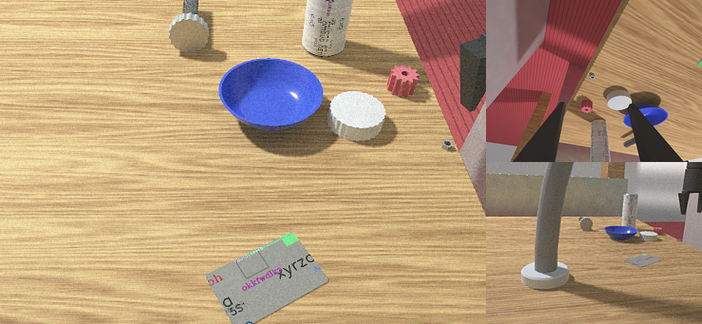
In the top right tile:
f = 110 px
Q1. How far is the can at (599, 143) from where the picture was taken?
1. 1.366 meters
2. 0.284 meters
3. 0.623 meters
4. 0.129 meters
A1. 2.

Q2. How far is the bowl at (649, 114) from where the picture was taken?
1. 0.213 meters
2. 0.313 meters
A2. 2.

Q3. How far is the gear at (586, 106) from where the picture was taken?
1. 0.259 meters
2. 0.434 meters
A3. 1.

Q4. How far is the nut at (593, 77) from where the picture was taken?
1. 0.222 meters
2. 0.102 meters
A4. 1.

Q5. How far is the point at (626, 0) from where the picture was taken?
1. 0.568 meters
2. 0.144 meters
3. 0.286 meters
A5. 2.

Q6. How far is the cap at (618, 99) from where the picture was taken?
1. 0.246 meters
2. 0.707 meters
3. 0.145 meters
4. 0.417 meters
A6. 1.

